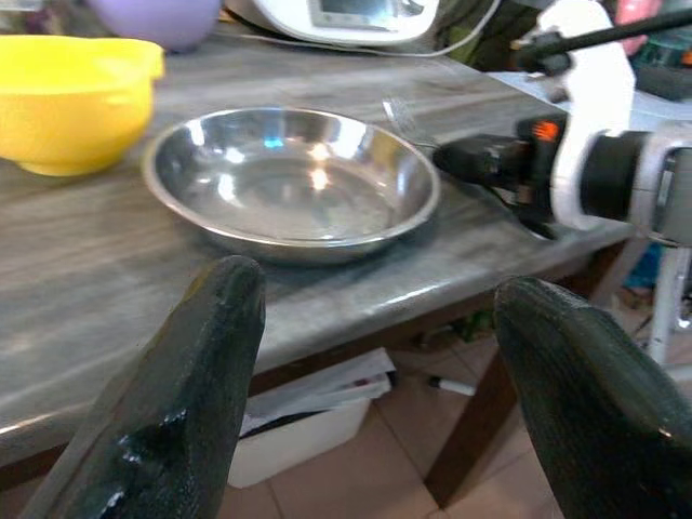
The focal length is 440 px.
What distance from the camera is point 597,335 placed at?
0.069 m

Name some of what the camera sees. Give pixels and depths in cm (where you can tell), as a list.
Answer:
- shallow round steel dish (293, 182): 28.4 cm
- yellow plastic bowl (70, 100)

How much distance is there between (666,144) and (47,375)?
0.274 metres

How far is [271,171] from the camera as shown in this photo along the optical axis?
286 millimetres

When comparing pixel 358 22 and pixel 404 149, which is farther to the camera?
pixel 358 22

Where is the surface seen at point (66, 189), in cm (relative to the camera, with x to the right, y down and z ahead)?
(-16.0, -3.9, 24.9)

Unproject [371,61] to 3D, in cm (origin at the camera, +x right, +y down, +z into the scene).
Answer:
(3.1, -25.0, 55.7)

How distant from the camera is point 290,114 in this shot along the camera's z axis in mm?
299

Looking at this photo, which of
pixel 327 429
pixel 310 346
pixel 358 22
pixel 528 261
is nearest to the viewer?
pixel 310 346

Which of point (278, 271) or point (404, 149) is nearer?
point (278, 271)

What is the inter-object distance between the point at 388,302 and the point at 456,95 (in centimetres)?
35.9

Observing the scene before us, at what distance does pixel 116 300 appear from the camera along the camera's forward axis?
0.634ft

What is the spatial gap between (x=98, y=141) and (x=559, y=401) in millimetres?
260

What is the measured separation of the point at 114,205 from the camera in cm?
24.4

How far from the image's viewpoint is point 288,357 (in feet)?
0.648

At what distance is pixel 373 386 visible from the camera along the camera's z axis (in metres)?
0.741

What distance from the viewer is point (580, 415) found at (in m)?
0.067

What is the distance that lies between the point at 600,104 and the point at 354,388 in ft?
1.969
